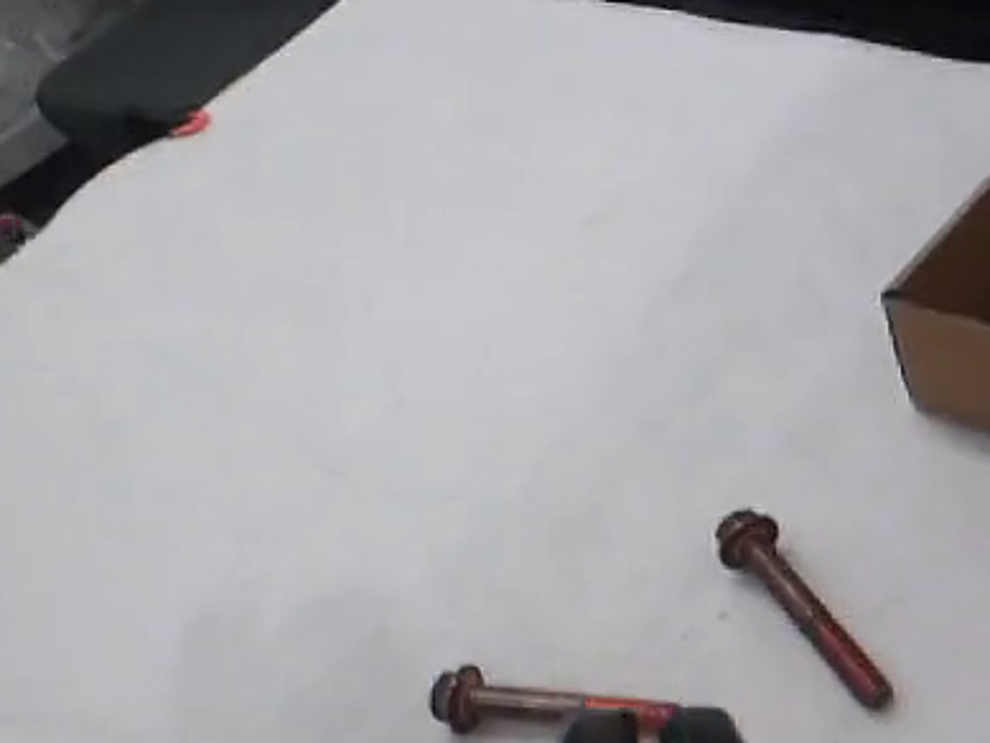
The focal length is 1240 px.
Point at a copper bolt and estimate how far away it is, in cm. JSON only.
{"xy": [459, 701], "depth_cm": 32.7}
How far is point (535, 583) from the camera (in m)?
0.35
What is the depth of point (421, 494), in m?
0.39
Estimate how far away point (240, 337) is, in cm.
47.7
